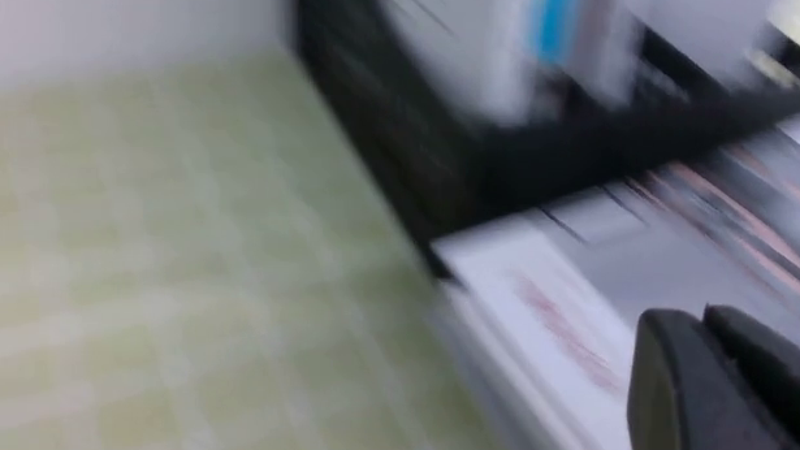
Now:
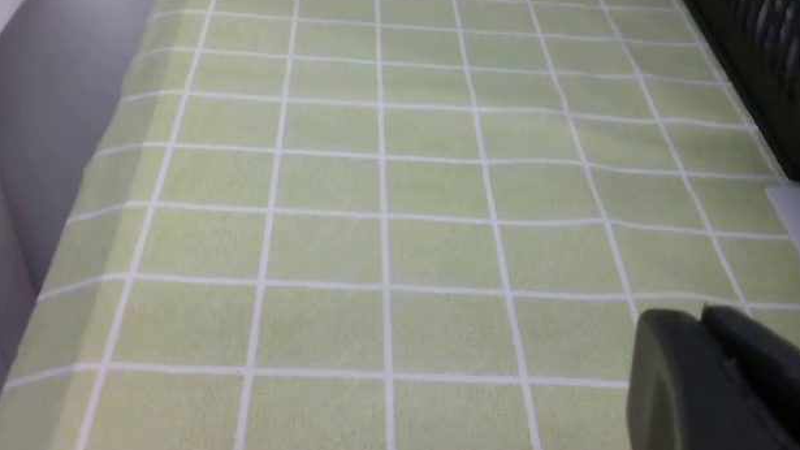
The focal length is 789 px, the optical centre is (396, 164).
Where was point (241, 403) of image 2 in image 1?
out of view
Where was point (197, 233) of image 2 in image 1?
out of view
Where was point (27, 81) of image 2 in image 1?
out of view
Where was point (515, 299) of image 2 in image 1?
out of view
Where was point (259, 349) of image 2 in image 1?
out of view
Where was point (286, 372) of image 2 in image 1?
out of view
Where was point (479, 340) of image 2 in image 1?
out of view
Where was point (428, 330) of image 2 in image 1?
out of view
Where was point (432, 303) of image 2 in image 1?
out of view
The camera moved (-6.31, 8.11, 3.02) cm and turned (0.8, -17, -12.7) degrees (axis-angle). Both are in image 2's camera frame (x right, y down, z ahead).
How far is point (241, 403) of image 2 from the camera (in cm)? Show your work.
Match in image 1: out of view, so can't triangulate
Estimated depth ≈ 25.9 cm
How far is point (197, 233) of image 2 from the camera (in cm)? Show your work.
Match in image 1: out of view, so can't triangulate
Estimated depth ≈ 31.3 cm
